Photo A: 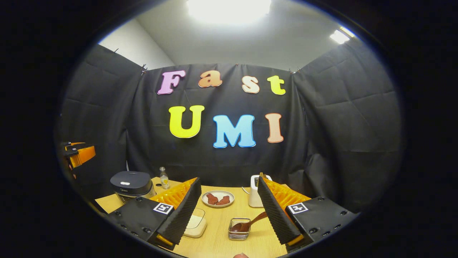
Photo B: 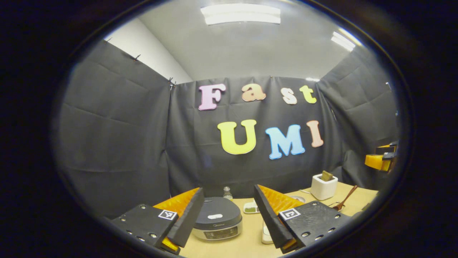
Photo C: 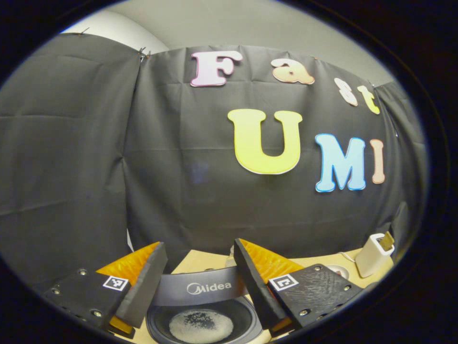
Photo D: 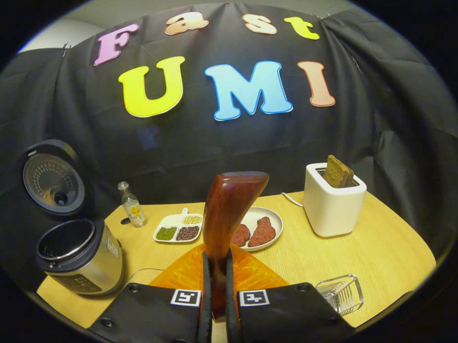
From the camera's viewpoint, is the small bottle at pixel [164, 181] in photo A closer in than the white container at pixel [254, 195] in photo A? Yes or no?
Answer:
no
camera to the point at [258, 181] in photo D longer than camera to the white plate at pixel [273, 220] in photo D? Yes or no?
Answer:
no
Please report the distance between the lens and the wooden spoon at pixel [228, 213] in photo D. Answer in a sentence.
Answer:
It's 0.088 m away.
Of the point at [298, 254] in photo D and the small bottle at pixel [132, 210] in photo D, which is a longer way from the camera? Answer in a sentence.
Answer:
The more distant is the small bottle at pixel [132, 210] in photo D.
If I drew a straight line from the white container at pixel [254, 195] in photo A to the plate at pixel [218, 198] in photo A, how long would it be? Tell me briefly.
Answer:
About 0.252 m apart.
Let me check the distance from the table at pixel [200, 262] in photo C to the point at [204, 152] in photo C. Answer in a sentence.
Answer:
The distance is about 0.578 m.
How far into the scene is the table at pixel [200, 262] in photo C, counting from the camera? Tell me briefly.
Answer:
0.589 m, roughly.
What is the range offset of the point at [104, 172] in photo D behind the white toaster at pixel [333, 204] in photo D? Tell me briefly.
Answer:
Something like 0.352 m.
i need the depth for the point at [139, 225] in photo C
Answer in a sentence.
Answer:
Its depth is about 0.658 m.
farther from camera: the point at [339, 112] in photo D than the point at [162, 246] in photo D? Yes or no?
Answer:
yes
